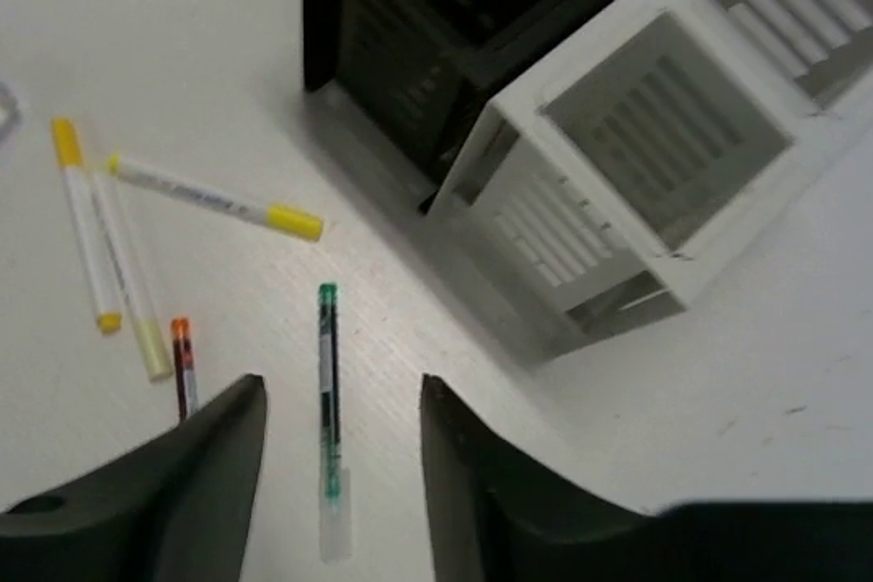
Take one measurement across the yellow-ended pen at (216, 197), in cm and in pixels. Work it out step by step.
Real size ≈ 12.4 cm
Edge pixels: (108, 165), (322, 230)
Apparent size = √((322 - 108)² + (230 - 165)²) = 224 px
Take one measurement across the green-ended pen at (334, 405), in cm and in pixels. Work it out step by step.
Real size ≈ 14.3 cm
Edge pixels: (334, 284), (336, 559)
Apparent size = √((336 - 334)² + (559 - 284)²) = 275 px
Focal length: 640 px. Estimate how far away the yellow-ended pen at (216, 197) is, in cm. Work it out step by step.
Depth = focal length × real size / apparent size = 640 × 12.4 / 224 = 35.4 cm
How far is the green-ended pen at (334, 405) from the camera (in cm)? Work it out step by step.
Depth = focal length × real size / apparent size = 640 × 14.3 / 275 = 33.3 cm
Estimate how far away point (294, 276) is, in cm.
35.1
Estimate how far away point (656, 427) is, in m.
0.352
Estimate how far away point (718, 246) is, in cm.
23.7
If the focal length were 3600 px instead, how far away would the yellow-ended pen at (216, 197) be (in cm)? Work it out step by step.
Depth = focal length × real size / apparent size = 3600 × 12.4 / 224 = 199.3 cm
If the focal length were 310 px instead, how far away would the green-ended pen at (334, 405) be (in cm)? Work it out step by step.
Depth = focal length × real size / apparent size = 310 × 14.3 / 275 = 16.1 cm
